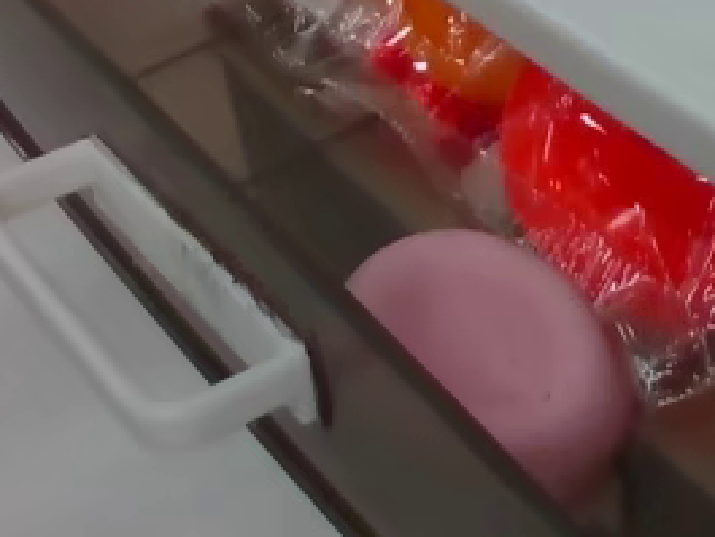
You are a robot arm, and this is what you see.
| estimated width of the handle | 0.038 metres |
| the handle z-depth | 0.341 metres |
